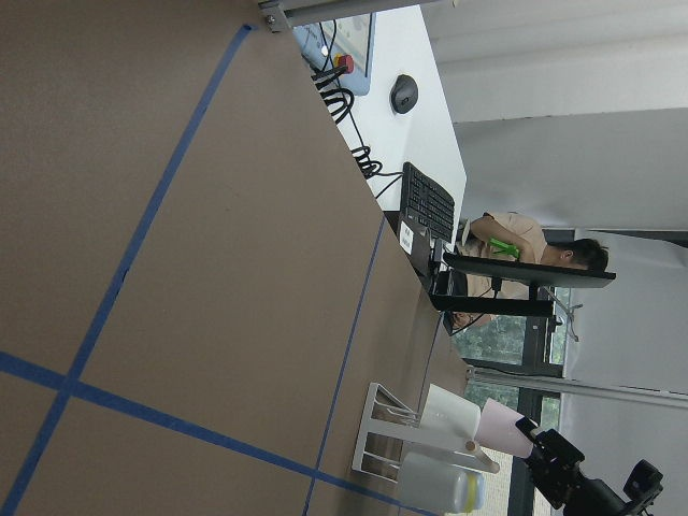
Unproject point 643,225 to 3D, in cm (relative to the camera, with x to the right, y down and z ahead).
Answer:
(161.7, -19.3, 269.9)

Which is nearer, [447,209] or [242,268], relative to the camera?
[242,268]

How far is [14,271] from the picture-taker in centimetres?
28.9

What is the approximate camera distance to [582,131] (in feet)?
7.23

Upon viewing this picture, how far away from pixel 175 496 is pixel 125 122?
30.1 cm

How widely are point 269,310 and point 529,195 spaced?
2.45 metres

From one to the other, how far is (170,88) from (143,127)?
0.04 meters

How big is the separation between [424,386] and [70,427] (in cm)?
82.3

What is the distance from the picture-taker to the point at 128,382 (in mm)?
366

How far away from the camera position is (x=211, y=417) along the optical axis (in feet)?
1.48

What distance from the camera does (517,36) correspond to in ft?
7.65

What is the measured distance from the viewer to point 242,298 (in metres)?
0.48

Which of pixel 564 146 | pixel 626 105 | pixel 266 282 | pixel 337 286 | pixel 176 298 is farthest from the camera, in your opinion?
pixel 564 146

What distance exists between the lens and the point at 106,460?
352 millimetres

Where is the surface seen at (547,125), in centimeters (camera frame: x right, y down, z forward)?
(90.1, -60.2, 221.6)

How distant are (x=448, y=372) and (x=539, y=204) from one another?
1808 mm

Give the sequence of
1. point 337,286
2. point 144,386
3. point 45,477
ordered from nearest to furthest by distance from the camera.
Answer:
point 45,477, point 144,386, point 337,286

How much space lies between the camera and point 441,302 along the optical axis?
1.26m

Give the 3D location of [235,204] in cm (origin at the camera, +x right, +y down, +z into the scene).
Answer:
(-10.1, -5.2, 46.7)

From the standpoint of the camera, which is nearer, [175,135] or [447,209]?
[175,135]

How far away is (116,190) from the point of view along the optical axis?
35.0 cm

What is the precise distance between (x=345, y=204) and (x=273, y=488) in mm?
359

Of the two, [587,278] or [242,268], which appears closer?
[242,268]
